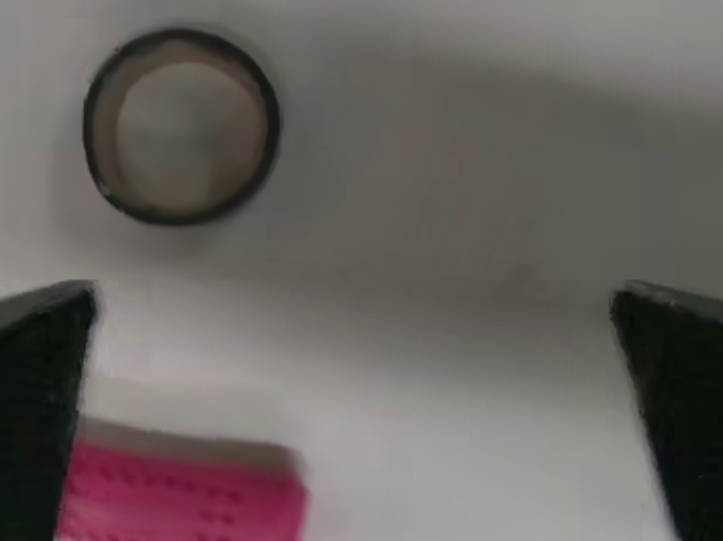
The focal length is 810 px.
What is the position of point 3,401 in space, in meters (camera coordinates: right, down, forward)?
(-0.033, 0.012, 0.071)

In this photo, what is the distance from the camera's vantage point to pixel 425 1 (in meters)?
0.174

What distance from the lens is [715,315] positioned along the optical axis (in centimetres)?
8.8

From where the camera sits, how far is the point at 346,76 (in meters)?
0.174

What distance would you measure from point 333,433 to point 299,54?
3.27 inches

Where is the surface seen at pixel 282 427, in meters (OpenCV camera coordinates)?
(-0.017, 0.034, 0.174)

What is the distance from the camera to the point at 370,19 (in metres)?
0.173

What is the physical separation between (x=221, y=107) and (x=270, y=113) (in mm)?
11

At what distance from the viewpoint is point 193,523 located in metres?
0.162

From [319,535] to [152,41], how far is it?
113mm

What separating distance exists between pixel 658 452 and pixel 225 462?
10.1 centimetres

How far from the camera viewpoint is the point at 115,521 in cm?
16.1

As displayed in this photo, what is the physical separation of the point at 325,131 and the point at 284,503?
79 mm

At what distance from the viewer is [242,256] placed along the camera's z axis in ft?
0.569

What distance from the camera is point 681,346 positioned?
0.301 feet

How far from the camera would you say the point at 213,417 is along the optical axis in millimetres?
174

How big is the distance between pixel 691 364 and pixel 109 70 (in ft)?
0.428

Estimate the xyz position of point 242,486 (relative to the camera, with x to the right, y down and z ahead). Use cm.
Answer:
(-2.5, 4.5, 16.5)
